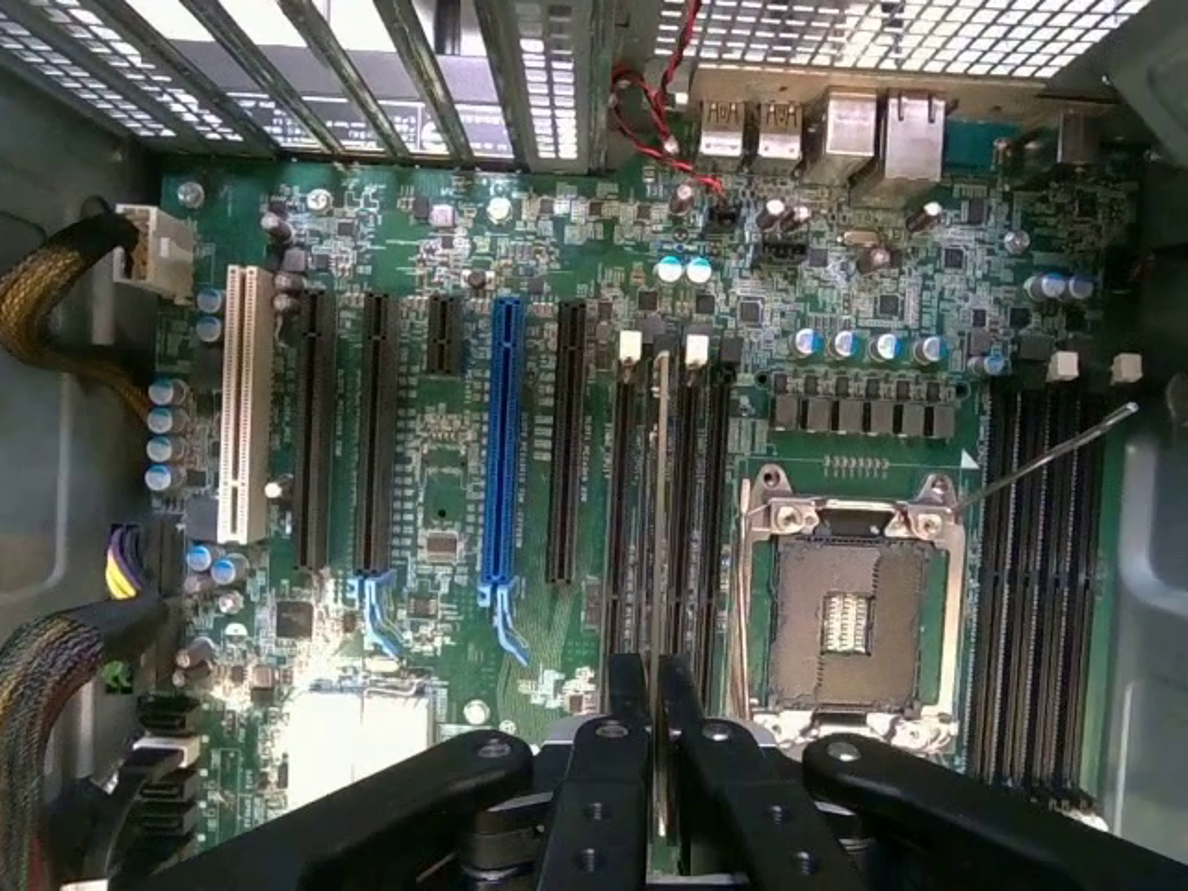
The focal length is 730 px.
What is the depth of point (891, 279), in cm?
23.9
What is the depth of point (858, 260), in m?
0.237
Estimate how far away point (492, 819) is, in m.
0.094
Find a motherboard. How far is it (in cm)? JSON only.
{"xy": [496, 431], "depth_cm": 23.0}
